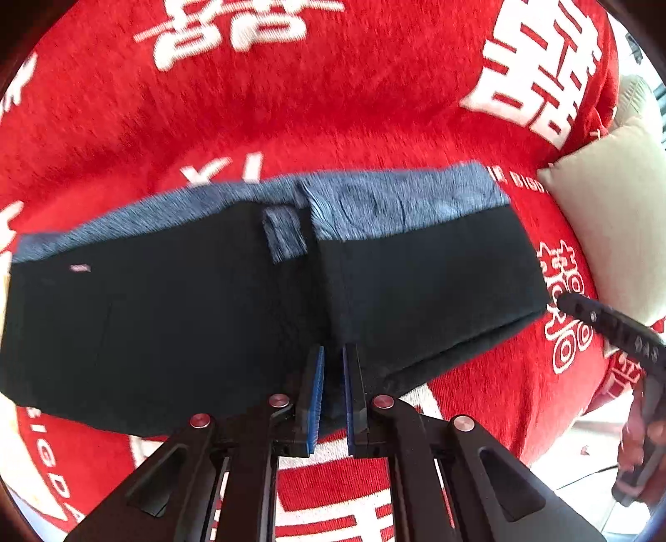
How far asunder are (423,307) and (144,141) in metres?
0.312

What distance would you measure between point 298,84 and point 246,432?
0.267 meters

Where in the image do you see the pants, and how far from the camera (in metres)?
(208, 300), 0.163 metres

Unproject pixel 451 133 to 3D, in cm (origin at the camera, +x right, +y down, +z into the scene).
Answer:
(16.1, -20.9, 28.7)

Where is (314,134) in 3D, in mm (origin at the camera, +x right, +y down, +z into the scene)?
(-24, -168, 252)

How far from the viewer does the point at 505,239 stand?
18.7 centimetres

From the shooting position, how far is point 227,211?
17.8 centimetres

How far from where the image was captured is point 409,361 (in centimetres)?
14.7

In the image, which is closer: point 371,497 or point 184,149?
point 371,497

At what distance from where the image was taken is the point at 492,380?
193mm

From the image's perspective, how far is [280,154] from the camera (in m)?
0.240

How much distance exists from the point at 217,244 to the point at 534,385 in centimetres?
33.2

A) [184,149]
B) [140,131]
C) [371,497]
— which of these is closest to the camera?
[371,497]

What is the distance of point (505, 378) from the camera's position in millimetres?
196

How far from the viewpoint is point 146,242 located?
17.2 cm

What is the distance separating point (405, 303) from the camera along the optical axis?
15.5 cm

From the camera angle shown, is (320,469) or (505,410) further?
(505,410)

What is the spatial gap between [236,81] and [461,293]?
10.41 inches
